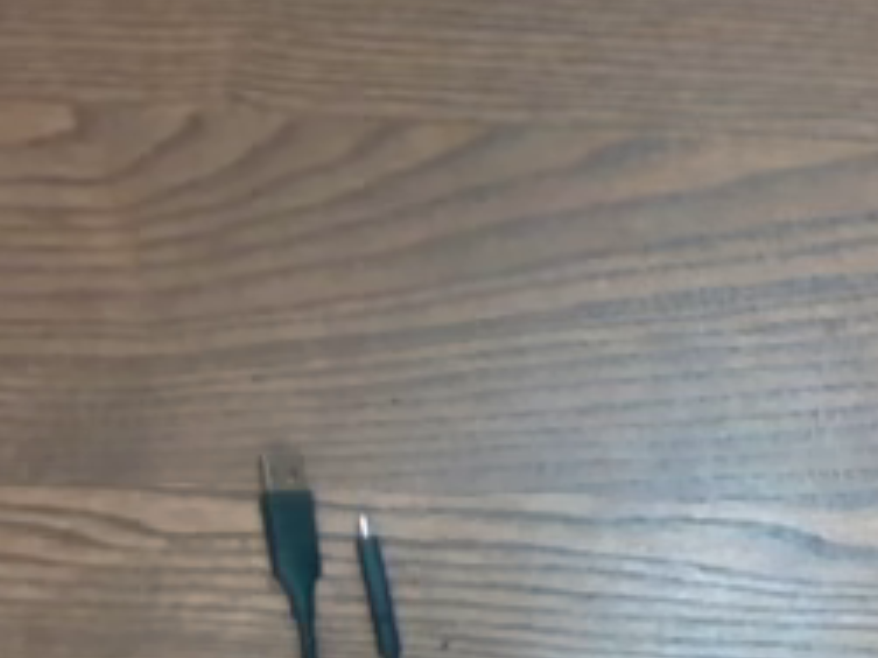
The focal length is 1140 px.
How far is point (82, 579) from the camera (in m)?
0.331
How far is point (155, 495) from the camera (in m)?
0.337
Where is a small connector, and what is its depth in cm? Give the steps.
Pixel: (288, 502)
Edges: (280, 448), (302, 622)
Size in the image = sqrt((302 - 280)**2 + (622 - 448)**2) = 175 px
True size ~ 5.3 cm
Depth = focal length * true size / size in the image = 1140 * 5.3 / 175 = 34.5 cm
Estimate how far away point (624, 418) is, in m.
0.349
